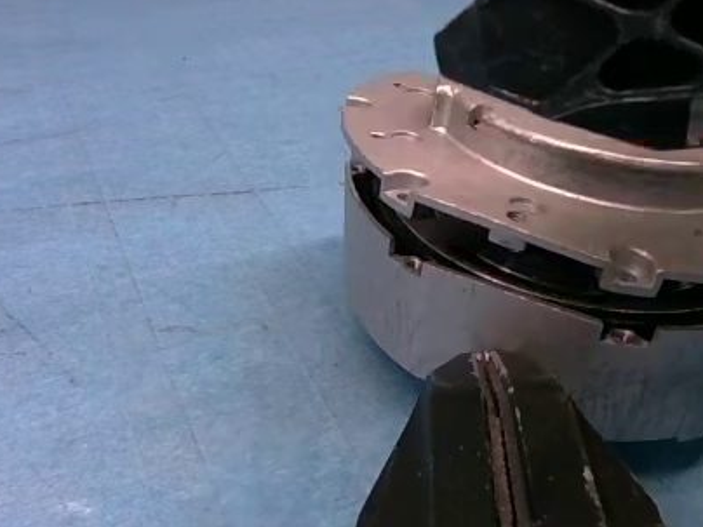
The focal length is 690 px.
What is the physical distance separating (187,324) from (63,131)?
0.11 meters

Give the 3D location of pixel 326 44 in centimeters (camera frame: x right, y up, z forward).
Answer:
(-1.0, 9.7, 30.8)

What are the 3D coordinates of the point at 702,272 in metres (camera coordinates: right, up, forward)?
(0.050, -0.001, 0.092)

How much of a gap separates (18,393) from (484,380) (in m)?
0.09

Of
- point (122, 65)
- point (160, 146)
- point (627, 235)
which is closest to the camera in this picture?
point (627, 235)

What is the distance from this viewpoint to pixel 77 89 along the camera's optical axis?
251 millimetres

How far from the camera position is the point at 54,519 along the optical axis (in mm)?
110

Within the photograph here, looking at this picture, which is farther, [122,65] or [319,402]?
[122,65]

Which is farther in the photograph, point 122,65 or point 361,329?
point 122,65

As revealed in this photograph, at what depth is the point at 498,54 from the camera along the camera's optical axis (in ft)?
0.28

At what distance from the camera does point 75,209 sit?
185mm

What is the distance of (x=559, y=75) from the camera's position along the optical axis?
80 millimetres

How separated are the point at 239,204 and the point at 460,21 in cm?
10.8

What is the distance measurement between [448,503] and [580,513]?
0.49 inches

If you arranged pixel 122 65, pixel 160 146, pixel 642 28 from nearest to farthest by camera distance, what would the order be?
pixel 642 28, pixel 160 146, pixel 122 65

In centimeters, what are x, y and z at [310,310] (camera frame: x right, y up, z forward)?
(-0.9, -1.1, 15.4)

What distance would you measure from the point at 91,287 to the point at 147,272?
0.01 m

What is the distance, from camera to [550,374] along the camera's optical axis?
3.47 inches

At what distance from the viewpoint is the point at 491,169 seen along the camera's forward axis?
4.35 inches

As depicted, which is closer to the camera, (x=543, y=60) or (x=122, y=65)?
(x=543, y=60)

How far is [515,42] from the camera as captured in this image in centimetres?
8.1

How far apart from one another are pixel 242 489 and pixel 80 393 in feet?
0.13

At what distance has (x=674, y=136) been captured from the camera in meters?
0.08
